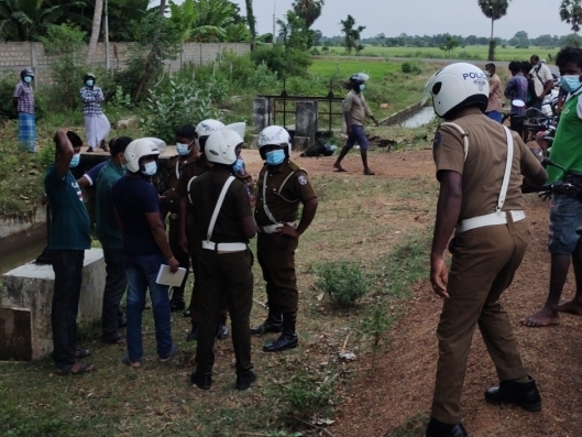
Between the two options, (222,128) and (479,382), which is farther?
(222,128)

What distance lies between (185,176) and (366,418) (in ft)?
8.33

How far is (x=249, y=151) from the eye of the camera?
16.5 m

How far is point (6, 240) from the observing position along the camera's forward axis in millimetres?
11812

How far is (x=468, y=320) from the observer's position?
3.72 meters

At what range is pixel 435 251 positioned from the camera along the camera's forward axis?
3.66 m

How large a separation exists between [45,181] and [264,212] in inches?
62.0

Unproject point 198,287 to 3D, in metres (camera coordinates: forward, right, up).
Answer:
(6.09, -0.67, -0.50)

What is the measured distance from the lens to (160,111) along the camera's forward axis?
17.1 m

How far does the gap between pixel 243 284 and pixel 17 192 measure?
822 centimetres

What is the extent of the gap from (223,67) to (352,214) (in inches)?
835

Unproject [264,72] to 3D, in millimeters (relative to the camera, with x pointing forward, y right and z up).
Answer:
(31998, -1027, 5691)

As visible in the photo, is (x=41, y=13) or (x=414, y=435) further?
(x=41, y=13)

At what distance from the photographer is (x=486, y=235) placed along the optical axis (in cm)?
369

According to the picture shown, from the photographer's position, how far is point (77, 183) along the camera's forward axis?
610 centimetres

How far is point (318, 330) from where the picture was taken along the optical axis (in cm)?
658

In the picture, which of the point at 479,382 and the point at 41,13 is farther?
the point at 41,13

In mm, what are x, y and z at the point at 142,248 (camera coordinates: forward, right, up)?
(5882, -1049, -207)

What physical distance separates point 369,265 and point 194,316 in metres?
2.30

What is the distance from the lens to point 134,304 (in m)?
5.95

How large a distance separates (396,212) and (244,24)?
3021 cm

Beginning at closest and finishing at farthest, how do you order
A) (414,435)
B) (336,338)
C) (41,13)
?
(414,435) < (336,338) < (41,13)

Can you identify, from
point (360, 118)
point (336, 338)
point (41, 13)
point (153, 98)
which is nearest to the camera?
point (336, 338)
